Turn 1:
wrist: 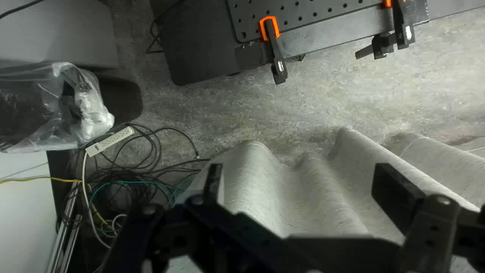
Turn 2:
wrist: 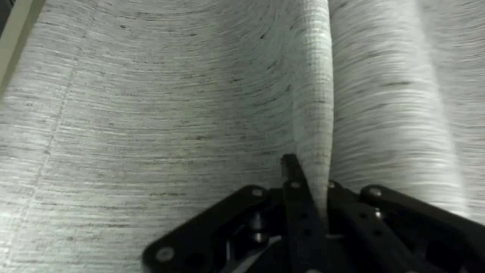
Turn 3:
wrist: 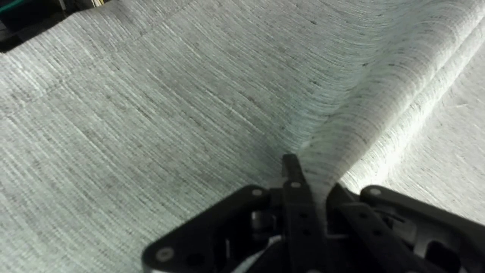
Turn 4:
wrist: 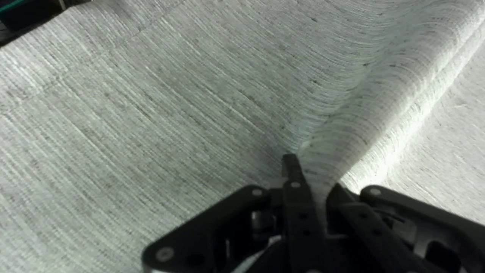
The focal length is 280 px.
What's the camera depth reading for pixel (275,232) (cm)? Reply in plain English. It's roughly 12cm from the lens.
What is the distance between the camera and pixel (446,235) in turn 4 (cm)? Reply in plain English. It's about 10cm away.
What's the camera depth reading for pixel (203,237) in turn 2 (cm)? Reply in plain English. Roughly 9cm from the viewpoint.
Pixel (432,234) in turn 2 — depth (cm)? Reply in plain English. Around 10cm.
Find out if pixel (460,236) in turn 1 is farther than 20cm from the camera No
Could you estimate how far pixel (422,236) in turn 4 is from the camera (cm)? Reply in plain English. Its depth is about 10cm.
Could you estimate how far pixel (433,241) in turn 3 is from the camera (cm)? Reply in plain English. I'd estimate 10cm.
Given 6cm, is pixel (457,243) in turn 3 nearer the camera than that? No
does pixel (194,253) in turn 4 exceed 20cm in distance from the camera No
